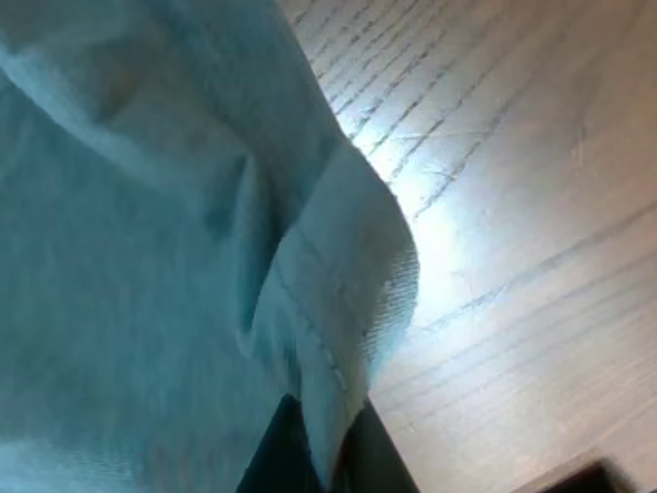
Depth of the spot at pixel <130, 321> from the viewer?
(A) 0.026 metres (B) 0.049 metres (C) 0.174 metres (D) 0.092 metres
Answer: (C) 0.174 metres
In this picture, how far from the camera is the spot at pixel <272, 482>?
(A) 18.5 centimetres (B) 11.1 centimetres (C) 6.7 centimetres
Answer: (C) 6.7 centimetres
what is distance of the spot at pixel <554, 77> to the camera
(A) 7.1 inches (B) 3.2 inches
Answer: (A) 7.1 inches
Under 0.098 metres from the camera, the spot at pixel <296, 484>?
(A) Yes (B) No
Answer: (A) Yes
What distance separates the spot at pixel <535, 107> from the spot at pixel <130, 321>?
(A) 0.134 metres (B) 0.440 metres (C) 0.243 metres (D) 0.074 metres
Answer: (A) 0.134 metres
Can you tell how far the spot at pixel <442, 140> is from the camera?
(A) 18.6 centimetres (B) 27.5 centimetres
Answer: (A) 18.6 centimetres
